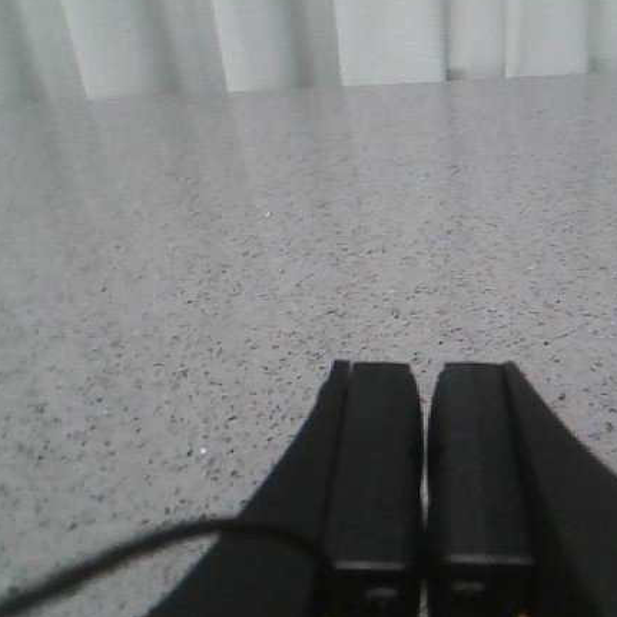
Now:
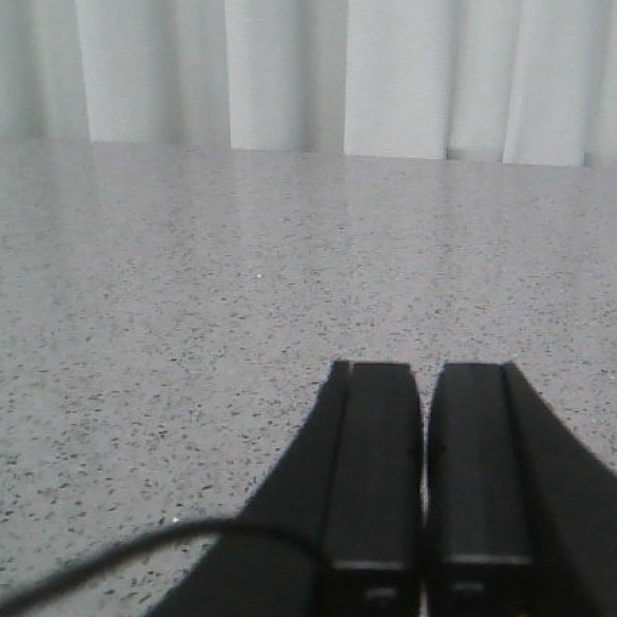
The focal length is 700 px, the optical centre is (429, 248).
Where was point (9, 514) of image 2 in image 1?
[43, 463]
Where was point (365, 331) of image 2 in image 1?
[377, 258]
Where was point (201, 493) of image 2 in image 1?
[228, 426]
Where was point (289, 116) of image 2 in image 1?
[283, 52]
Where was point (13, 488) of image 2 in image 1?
[45, 439]
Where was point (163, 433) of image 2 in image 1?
[186, 373]
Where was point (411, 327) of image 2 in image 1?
[423, 249]
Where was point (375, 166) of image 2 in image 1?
[376, 95]
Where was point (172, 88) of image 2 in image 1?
[161, 34]
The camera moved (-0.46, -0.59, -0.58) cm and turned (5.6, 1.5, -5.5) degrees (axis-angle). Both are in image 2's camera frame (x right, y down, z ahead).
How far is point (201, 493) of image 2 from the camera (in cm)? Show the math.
Match in image 1: (228, 426)
Lens distortion: small
Without the rotation = (228, 426) rotated by (-5.6, -1.5, 5.5) degrees = (182, 481)
Parallax in x = 182 − 201 = -19 px
Pixels from centre = 182 − 429 = -247 px
Depth = (focal length × move right − pixels from centre × move ahead) / parallax = (700 × (-0.46) − (-247) × (-0.58)) / (-19) = (-322 − 143.26) / (-19) = -465.26 / (-19) = 24.5 cm
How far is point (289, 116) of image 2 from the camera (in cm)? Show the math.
Match in image 1: (283, 52)
Lens distortion: small
Without the rotation = (283, 52) rotated by (-5.6, -1.5, 5.5) degrees = (283, 109)
Parallax in y = 109 − 116 = -7 px, too small to triangulate
Depth by eye ≈ 72.5 cm
